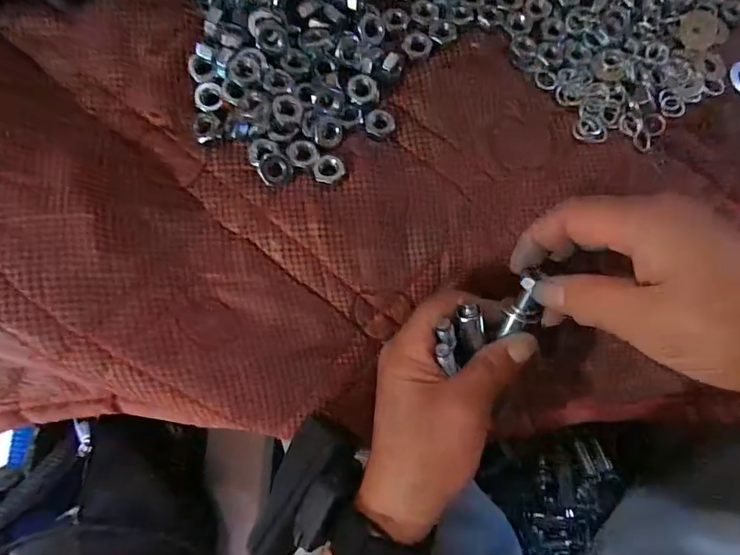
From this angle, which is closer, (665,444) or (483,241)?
(483,241)

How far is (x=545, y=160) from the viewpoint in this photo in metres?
0.253

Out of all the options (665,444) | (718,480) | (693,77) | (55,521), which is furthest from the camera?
(55,521)

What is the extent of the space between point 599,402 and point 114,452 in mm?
430

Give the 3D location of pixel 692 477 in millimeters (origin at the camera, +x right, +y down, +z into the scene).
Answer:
(236, 146, 313)

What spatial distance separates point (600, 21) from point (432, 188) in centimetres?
14.7

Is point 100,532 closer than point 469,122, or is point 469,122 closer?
point 469,122

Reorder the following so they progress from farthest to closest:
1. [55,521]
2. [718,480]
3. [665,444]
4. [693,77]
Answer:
[55,521] > [665,444] > [718,480] > [693,77]

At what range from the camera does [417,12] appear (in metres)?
0.269

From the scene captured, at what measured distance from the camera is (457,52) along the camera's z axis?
264 mm

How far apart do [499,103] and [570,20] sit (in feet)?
0.234

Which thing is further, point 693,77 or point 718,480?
point 718,480

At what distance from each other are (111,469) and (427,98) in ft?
1.368

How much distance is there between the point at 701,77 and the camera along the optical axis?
0.254 metres

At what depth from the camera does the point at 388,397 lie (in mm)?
225

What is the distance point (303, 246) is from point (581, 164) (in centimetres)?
16.3

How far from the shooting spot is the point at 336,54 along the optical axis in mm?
263

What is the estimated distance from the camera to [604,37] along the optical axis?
0.853 ft

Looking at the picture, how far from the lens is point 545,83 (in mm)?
261

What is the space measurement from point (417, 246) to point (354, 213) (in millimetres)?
40

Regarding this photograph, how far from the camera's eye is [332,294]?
0.262 m

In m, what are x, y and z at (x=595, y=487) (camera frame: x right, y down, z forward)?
(0.185, 0.173, 0.360)

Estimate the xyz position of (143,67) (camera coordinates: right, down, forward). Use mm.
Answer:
(-124, -117, 271)
